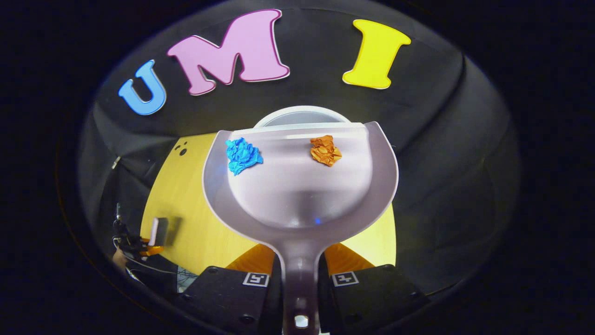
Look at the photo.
Would you mind estimating how wide the orange scrap is?
Around 2.9cm

What's the camera depth reading for the orange scrap?
Around 16.3cm

Camera-to-lilac dustpan range?
Around 15.2cm

